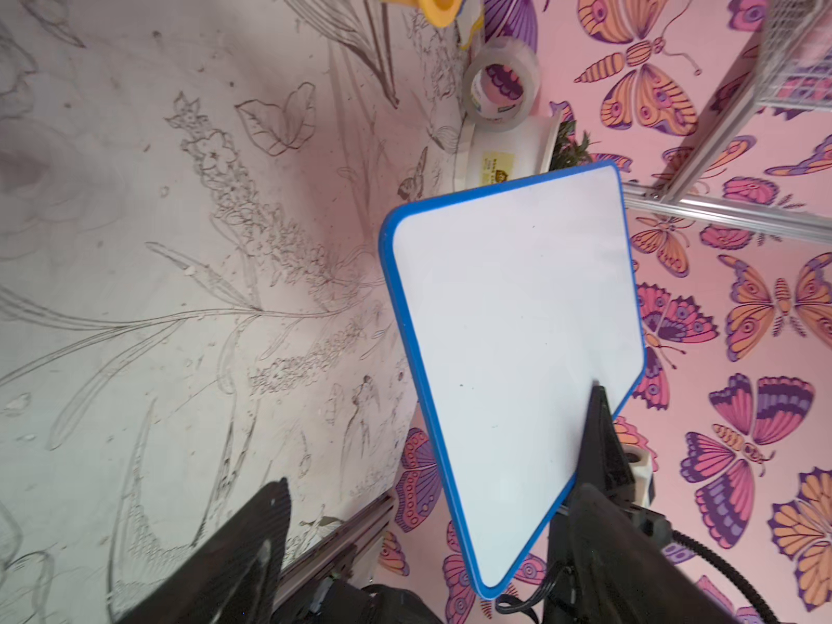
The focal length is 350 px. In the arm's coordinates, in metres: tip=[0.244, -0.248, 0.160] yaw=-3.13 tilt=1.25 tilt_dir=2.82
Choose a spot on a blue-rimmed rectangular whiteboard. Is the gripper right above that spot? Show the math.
Blue-rimmed rectangular whiteboard: pixel (506, 261)
Going straight down, the gripper lands at: (55, 352)
Gap right in the image ≈ 0.146 m
Gap up in the image ≈ -0.032 m (measured parallel to the ground, though from here the point appears above the landing spot)
Image right, in the arm's axes = (cos(yaw), sin(yaw)) = (cos(-3.13), sin(-3.13)) = (-1.000, -0.012)
Image up, in the arm's axes = (-sin(yaw), cos(yaw)) = (0.012, -1.000)
Move = gap right × image right + gap up × image up = 0.146 × (-1.000, -0.012) + (-0.032) × (0.012, -1.000) = (-0.146, 0.030) m
Goal = tip + move = (0.244, -0.248) + (-0.146, 0.030) = (0.098, -0.218) m
Length of the move = √((-0.146)² + 0.030²) = 0.149 m
Lined up (within 0.02 m)? 0.149 ≥ 0.02, so no
